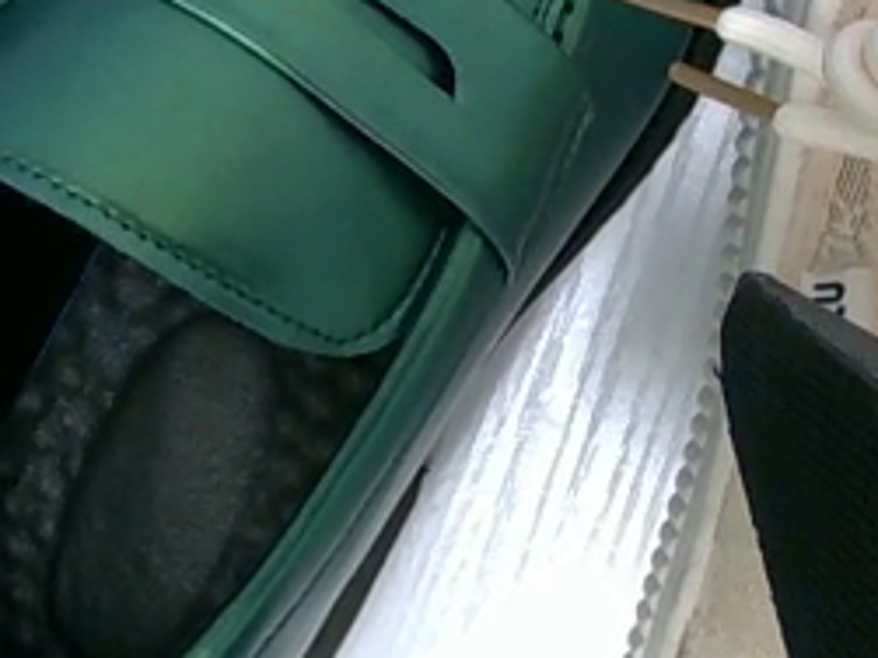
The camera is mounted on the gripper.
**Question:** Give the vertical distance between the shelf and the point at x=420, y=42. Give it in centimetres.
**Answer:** 6.8

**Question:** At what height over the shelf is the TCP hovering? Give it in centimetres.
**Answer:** 11.7

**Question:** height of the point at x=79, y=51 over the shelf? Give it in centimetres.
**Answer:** 8.9

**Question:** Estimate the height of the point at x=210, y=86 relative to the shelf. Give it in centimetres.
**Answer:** 8.5

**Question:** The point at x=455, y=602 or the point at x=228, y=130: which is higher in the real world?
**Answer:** point at x=228, y=130

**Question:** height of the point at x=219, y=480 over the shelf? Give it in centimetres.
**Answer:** 3.5

